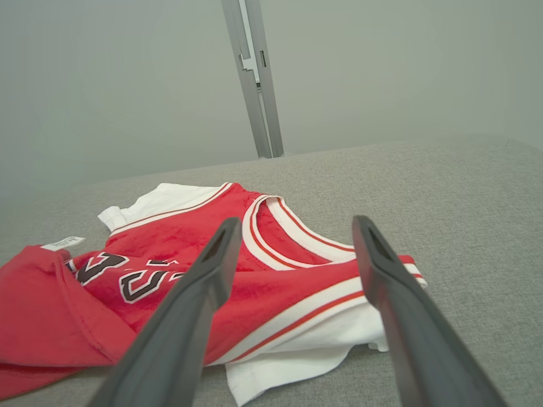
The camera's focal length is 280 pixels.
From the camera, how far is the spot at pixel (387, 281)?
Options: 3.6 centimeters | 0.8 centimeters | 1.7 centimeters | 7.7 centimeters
7.7 centimeters
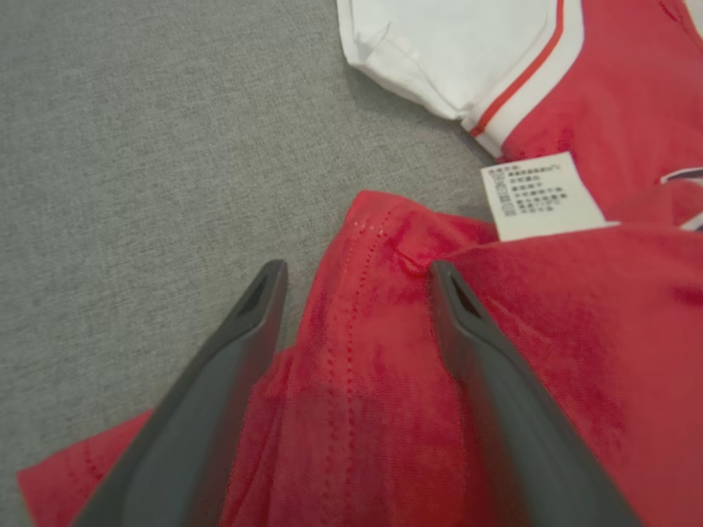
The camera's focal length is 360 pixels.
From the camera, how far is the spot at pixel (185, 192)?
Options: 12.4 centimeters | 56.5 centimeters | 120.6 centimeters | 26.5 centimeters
12.4 centimeters
